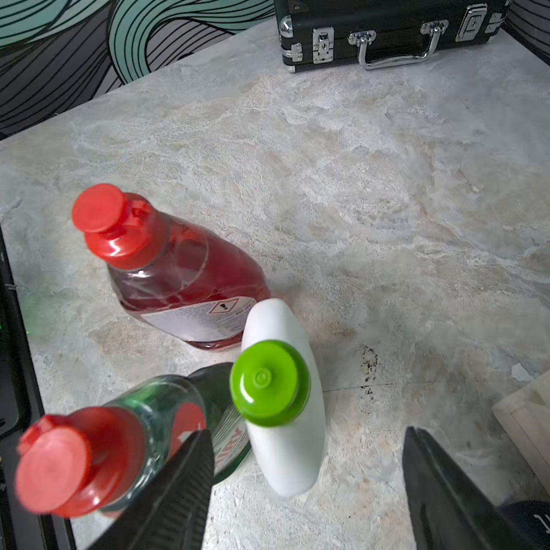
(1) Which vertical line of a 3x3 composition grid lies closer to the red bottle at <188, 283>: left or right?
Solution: left
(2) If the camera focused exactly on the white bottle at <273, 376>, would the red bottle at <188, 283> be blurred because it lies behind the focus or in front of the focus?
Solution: behind the focus
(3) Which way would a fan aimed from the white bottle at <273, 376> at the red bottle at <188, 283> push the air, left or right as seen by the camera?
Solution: left
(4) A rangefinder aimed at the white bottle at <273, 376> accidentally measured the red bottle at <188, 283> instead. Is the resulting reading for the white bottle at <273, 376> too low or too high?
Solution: too high
